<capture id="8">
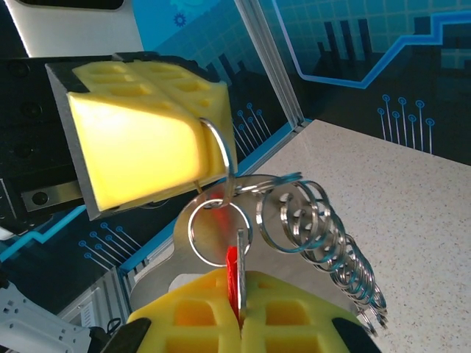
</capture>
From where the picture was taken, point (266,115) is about 90.6 centimetres away.
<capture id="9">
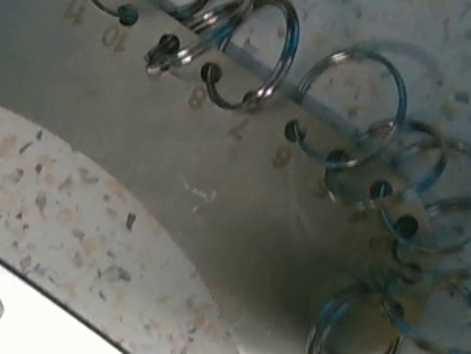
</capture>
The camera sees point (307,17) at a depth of 12.2 centimetres.
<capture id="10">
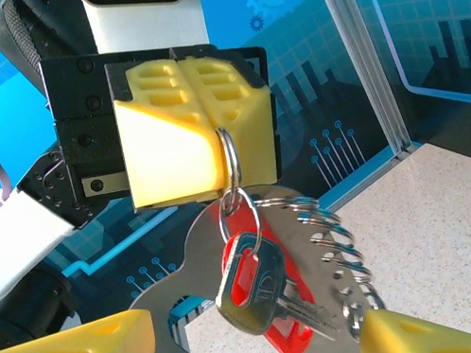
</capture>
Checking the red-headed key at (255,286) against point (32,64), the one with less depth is the red-headed key at (255,286).
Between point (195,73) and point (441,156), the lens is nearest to point (195,73).
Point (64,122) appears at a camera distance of 15.7 centimetres.
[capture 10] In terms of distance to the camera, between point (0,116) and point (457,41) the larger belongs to point (0,116).
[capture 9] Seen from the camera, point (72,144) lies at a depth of 13.0 centimetres.
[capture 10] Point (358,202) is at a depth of 82.5 centimetres.
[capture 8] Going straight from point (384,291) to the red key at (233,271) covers 49.5 centimetres.
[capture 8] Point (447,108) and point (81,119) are 62.0 centimetres apart.
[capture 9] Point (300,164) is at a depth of 12.2 centimetres.
